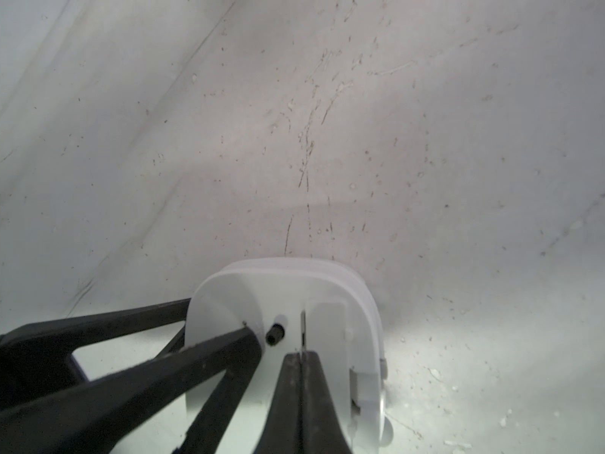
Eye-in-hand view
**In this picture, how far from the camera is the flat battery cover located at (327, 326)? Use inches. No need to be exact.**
4

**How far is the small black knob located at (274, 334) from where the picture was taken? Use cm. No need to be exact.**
10

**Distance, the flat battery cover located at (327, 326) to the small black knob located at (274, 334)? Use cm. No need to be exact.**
2

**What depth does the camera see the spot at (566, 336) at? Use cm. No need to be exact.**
12

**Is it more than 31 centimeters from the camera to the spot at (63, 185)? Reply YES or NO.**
NO

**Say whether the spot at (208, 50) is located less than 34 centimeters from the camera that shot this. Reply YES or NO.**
YES

